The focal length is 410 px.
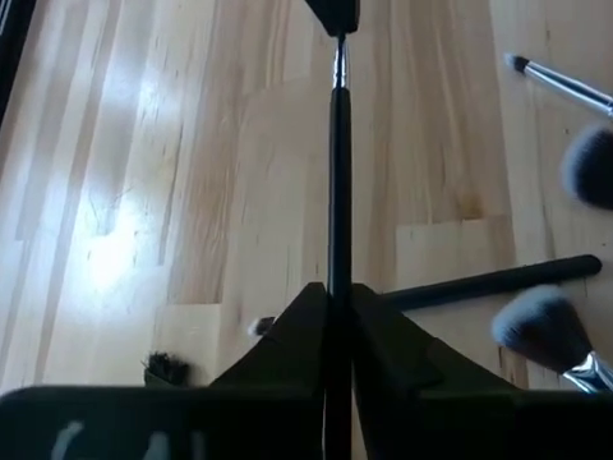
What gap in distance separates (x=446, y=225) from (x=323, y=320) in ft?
0.308

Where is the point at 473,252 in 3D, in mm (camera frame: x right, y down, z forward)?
(61, 8, 152)

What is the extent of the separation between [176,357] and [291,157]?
114 mm

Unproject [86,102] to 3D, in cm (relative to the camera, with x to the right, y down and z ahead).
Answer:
(-16.7, -9.6, 31.2)

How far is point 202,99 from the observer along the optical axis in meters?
0.248

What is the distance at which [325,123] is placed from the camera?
0.655 feet

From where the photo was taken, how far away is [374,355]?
7.5cm

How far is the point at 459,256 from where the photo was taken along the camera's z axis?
0.503ft

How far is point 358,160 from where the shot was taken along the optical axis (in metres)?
0.185

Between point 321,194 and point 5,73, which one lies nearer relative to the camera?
point 321,194

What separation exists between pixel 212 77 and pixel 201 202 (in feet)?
0.265

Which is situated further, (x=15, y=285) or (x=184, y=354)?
(x=15, y=285)

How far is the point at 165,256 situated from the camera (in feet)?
0.743

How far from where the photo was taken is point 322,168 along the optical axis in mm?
193

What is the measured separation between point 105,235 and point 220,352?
0.120 meters

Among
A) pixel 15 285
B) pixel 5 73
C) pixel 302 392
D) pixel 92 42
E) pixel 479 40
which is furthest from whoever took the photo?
pixel 5 73

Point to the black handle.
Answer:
(337, 261)

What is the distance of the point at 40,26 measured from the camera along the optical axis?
39.1cm
